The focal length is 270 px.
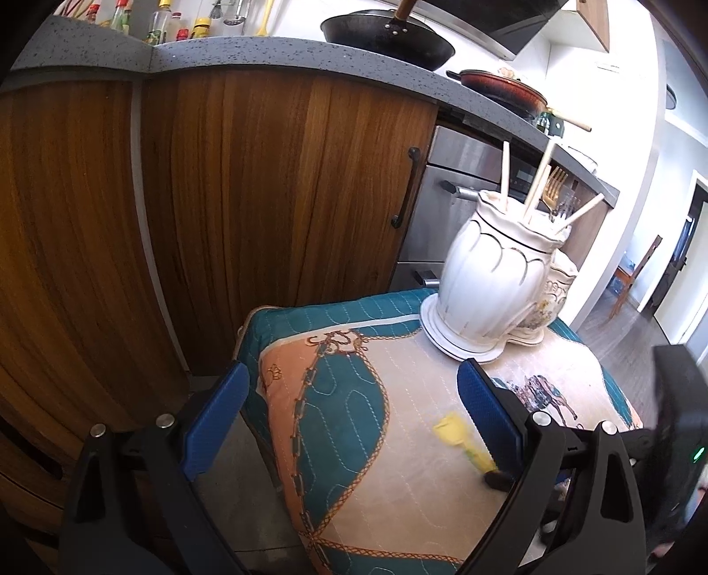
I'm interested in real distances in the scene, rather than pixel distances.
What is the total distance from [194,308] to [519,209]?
53.6 cm

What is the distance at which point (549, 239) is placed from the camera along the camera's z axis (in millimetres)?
158

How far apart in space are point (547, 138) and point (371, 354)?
2.016 feet

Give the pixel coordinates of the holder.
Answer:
(491, 283)

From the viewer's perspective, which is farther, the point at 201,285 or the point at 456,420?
the point at 201,285

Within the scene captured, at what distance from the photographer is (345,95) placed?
0.322 meters

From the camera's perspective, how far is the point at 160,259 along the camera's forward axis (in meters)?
0.382

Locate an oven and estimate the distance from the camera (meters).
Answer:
(447, 207), 0.505 meters

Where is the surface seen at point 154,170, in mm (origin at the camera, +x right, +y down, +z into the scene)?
(-289, -176, 296)

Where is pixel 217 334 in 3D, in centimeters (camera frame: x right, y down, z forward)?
(-28.1, 9.2, 52.0)

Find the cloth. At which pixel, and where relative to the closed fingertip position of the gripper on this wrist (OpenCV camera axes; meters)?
[345,424], offset (-0.003, 0.062, 0.048)

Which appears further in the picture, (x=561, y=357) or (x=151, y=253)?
(x=151, y=253)

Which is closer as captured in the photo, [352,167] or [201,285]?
[352,167]

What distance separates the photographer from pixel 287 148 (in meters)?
0.351

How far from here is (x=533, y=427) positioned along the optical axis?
6.0 centimetres

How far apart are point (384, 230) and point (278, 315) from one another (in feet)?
0.985

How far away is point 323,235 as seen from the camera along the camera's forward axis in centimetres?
46.1

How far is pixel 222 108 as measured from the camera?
28.1cm

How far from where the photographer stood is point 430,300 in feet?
0.931

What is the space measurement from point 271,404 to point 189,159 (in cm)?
34.4
